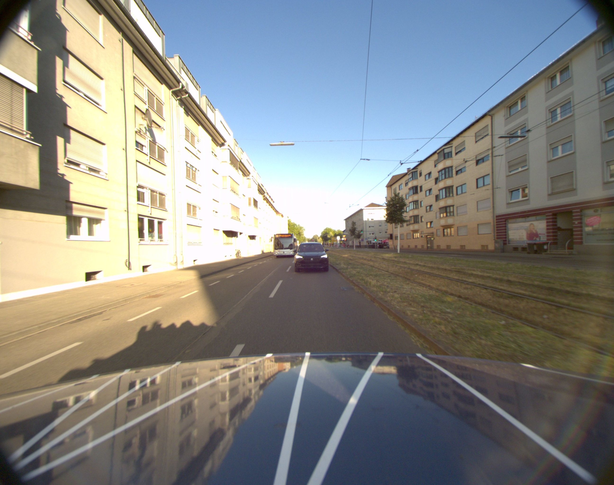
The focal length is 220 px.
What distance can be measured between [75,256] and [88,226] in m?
1.56

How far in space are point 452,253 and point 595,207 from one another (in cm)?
1279

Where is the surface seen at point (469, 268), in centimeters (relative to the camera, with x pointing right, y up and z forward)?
(862, -124, 1150)

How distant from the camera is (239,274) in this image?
1269 centimetres

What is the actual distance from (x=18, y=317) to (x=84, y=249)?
3758mm

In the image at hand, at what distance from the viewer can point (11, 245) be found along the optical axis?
6061mm

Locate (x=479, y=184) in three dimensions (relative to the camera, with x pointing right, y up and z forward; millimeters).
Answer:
(20850, 7382, 26190)

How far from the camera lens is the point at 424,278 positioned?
8749mm

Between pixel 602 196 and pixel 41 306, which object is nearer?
pixel 41 306

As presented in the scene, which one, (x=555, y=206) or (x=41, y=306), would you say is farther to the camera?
(x=555, y=206)

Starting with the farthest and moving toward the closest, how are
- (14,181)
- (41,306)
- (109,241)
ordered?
(109,241)
(41,306)
(14,181)

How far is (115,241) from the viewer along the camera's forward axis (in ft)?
30.7

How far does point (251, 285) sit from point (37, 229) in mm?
6787

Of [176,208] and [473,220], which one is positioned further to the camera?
[473,220]

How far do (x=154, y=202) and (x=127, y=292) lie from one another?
6.26 m

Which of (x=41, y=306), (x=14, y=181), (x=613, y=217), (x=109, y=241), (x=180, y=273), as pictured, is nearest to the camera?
(x=14, y=181)

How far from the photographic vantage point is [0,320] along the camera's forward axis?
4.94m

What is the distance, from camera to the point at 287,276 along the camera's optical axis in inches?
437

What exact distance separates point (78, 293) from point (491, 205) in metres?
33.6

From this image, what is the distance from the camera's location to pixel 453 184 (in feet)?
99.2

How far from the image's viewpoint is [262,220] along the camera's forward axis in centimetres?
4120

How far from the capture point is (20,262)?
625cm

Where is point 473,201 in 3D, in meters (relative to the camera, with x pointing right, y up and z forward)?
(20.50, 5.37, 26.74)
